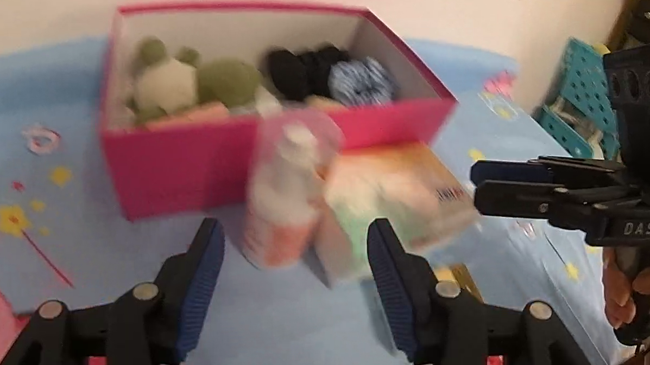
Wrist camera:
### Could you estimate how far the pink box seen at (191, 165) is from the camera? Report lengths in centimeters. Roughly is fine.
21

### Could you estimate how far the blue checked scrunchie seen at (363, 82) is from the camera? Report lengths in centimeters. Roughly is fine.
34

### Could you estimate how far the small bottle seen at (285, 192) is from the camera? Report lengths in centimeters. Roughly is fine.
18

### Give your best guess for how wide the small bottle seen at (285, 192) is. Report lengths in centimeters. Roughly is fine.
4

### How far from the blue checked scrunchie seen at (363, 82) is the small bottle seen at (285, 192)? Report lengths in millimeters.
199

